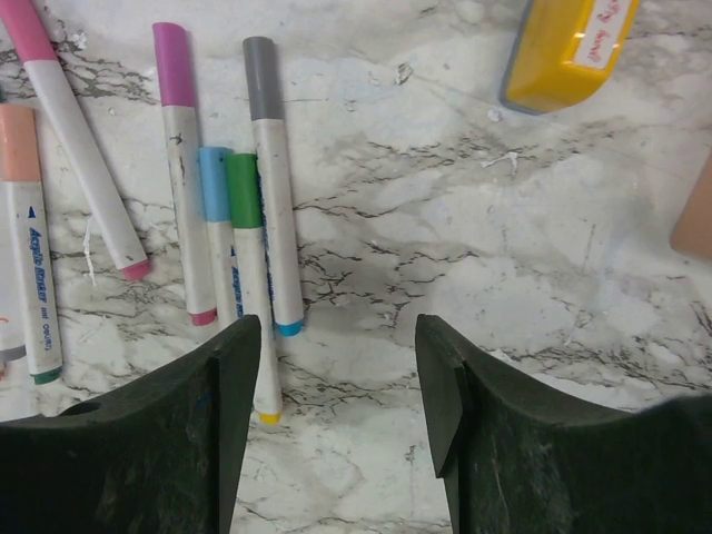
The length of the green cap @ (243, 189) is about 1 in.
Judging by eye, the pen @ (20, 19) is 6 in from the camera.
